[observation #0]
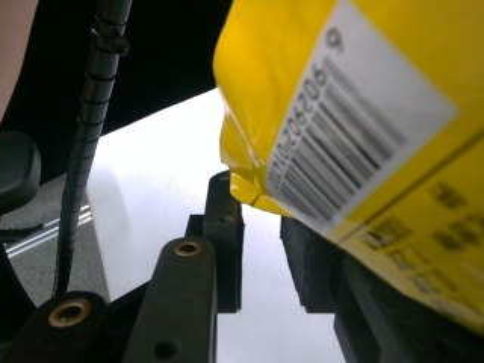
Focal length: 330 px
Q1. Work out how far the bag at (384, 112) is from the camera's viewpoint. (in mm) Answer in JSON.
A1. {"result_mm": 44}

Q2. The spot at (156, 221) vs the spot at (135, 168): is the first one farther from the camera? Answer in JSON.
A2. {"result": false}

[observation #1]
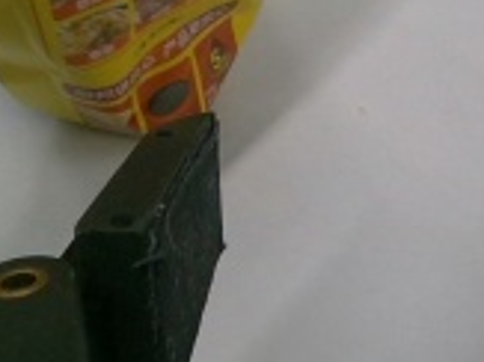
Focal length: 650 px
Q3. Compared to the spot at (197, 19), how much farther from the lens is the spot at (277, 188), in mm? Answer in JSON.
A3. {"result_mm": 32}

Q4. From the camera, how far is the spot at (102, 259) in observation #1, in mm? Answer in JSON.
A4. {"result_mm": 77}

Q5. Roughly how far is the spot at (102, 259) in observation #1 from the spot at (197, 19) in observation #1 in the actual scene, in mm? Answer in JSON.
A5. {"result_mm": 99}

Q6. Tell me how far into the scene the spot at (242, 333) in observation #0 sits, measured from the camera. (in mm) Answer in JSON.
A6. {"result_mm": 212}

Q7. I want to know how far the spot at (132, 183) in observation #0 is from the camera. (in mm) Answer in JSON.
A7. {"result_mm": 321}

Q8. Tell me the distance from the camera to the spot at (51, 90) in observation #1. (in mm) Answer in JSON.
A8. {"result_mm": 158}

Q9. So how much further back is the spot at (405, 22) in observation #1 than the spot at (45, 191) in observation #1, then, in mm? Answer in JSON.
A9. {"result_mm": 38}

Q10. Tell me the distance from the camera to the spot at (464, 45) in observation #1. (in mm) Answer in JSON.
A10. {"result_mm": 224}

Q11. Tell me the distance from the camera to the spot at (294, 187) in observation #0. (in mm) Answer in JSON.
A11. {"result_mm": 69}

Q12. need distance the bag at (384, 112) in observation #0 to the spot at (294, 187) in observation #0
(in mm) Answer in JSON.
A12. {"result_mm": 28}

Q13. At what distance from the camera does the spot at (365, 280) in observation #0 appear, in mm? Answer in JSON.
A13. {"result_mm": 67}

